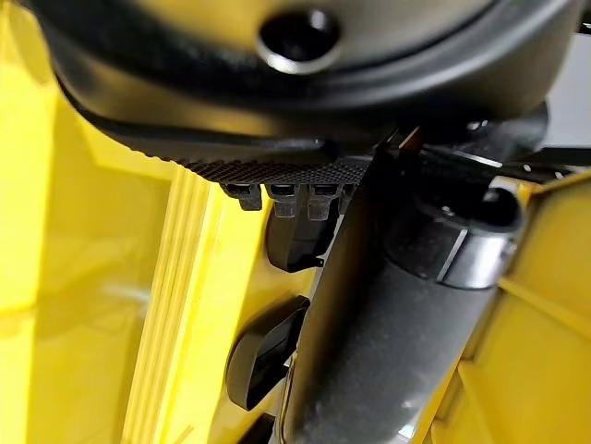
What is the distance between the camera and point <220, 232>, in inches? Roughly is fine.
11
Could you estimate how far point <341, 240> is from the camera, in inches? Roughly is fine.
3
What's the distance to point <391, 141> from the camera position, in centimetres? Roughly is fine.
6
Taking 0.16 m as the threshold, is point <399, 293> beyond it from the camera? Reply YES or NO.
NO
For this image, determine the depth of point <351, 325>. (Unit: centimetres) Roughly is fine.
8
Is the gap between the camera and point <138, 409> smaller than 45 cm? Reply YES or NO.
YES
